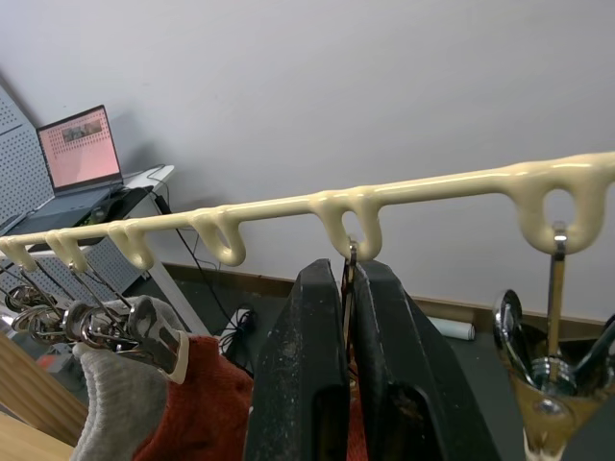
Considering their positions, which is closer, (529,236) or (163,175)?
(529,236)

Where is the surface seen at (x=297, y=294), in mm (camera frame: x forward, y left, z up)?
(80, 2, -14)

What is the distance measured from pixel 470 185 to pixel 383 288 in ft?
0.100

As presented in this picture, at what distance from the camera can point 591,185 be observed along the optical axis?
76 millimetres

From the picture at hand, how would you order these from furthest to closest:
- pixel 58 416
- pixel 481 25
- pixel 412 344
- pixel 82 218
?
1. pixel 82 218
2. pixel 481 25
3. pixel 58 416
4. pixel 412 344

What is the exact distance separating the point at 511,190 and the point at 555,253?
0.020m

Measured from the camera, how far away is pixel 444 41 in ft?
2.220

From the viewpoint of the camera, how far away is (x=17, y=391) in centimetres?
43.0

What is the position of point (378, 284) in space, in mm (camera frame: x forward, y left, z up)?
(80, -15, -12)

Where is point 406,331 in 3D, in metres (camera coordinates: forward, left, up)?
(0.068, -0.018, -0.019)

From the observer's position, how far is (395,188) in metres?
0.092

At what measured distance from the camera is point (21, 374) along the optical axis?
0.428 metres

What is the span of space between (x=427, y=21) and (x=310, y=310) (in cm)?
74.4

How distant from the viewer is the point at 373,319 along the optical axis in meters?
0.071

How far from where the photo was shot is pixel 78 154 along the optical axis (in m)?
1.166

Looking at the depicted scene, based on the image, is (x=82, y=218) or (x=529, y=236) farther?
(x=82, y=218)

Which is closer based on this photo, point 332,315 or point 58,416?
point 332,315

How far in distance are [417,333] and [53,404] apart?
0.550 meters

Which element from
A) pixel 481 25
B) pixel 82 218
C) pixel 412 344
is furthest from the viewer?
pixel 82 218

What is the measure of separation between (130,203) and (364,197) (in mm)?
1017

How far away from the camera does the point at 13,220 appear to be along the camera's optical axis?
4.095 feet

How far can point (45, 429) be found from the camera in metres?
0.453

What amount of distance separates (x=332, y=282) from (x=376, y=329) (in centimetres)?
1.7
